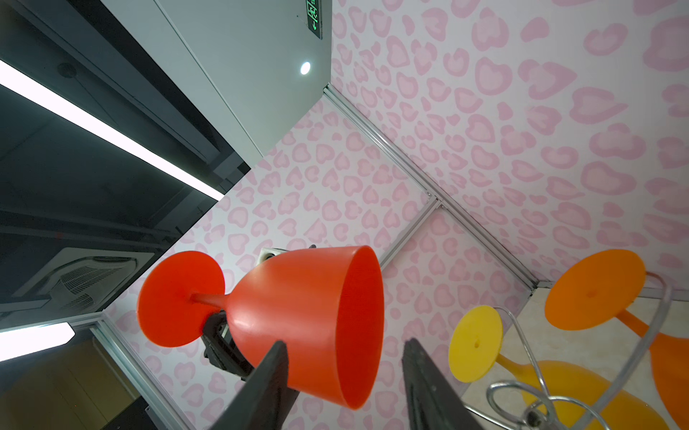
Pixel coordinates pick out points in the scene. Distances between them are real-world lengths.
> how far away is the spot at pixel (455,103) from the spot at pixel (312,232)
A rough figure will do.
0.55 meters.
> quick q: the spot at pixel (342,264) farther from cam than the spot at pixel (312,232)? Reply YES or NO.
NO.
> Find the real distance, not the image one, between the spot at pixel (342,264) and the spot at pixel (68,320). A rough figure will do.
0.92 meters.
> Out of the spot at pixel (164,125) and the spot at pixel (455,103), which is closer in?
The spot at pixel (455,103).
> Determine the distance from the spot at pixel (164,125) to the spot at pixel (394,22). A rough figure will do.
2.51 meters.
> How far is the spot at pixel (395,391) from me, looking through this camera? A rough figure will do.
0.75 meters.
> Range to the spot at pixel (394,22)? A rough figure will do.
0.54 meters.
